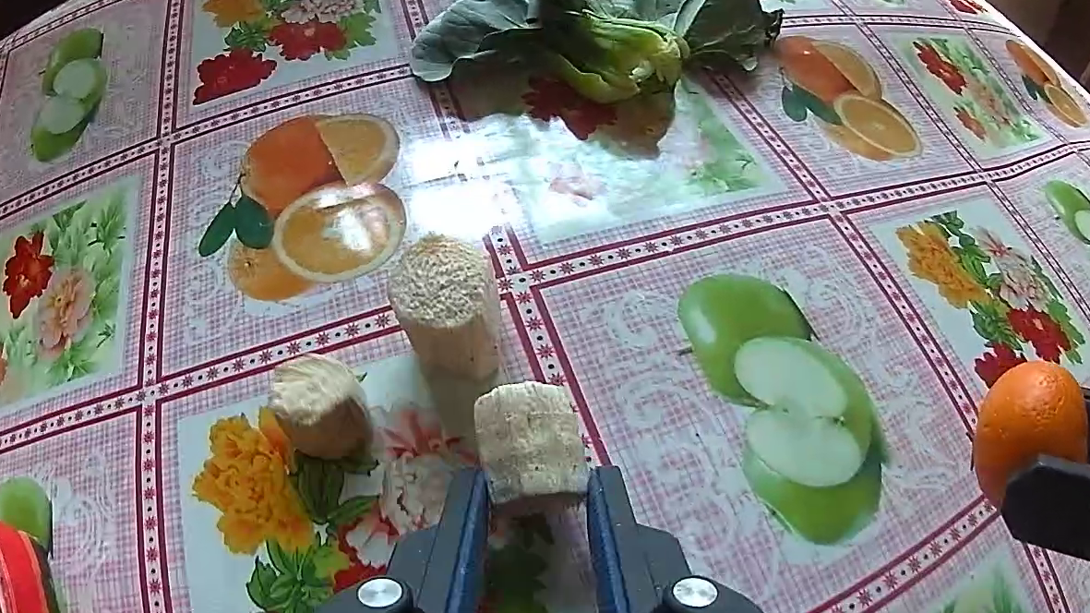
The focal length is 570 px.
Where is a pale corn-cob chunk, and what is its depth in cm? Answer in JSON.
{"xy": [442, 284], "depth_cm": 13.4}
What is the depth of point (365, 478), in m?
0.138
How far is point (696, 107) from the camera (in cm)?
22.0
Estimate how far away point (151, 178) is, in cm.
19.3
